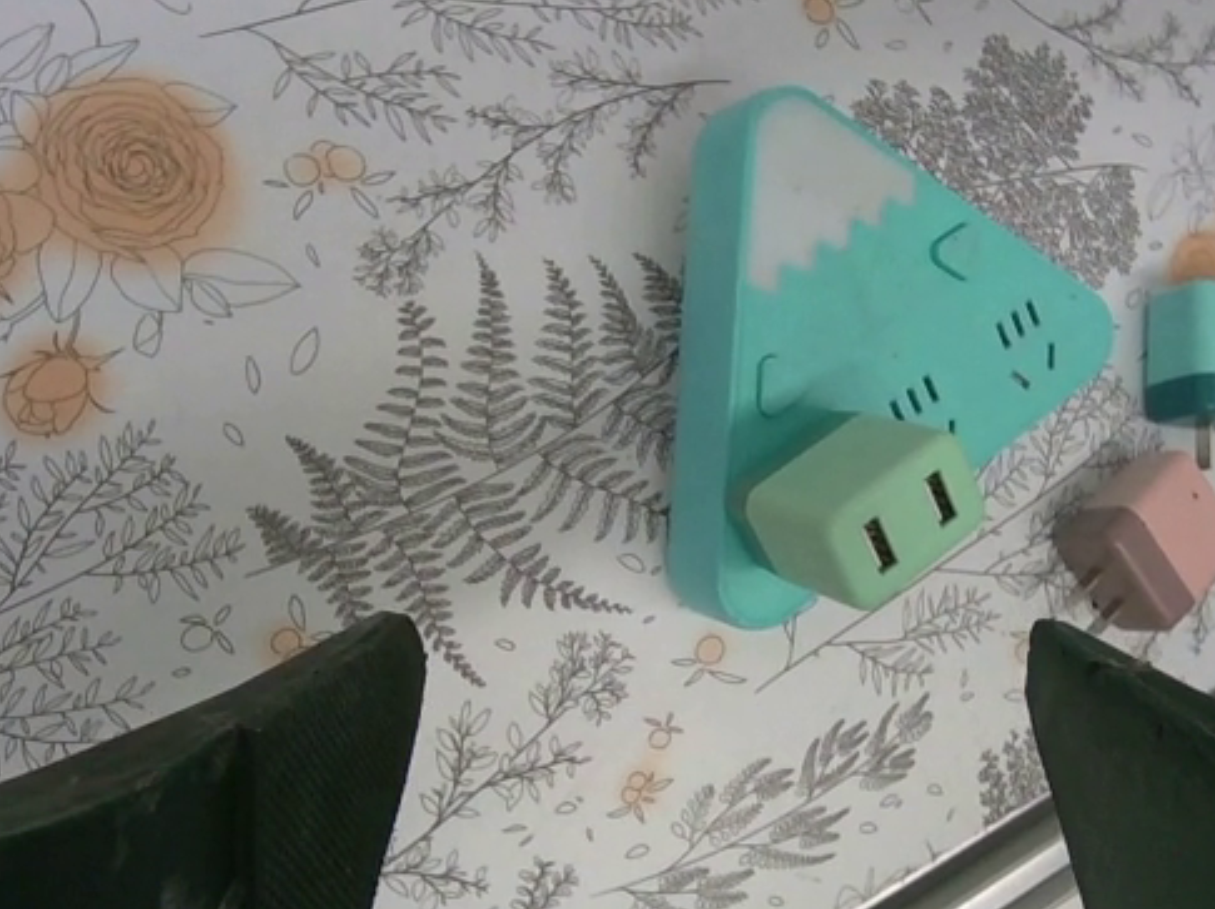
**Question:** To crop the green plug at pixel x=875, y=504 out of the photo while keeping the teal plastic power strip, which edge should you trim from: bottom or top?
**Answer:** bottom

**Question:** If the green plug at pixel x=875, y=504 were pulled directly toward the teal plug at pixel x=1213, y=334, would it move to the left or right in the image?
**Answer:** right

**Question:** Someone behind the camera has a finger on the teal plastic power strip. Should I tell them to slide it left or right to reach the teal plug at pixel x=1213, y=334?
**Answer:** right

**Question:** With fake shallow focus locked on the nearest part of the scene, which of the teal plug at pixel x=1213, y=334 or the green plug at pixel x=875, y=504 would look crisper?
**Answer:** the green plug

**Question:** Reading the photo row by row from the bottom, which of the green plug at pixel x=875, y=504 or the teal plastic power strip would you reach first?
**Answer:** the green plug

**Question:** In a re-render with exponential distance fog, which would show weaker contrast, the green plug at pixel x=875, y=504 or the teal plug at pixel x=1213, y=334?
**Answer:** the teal plug

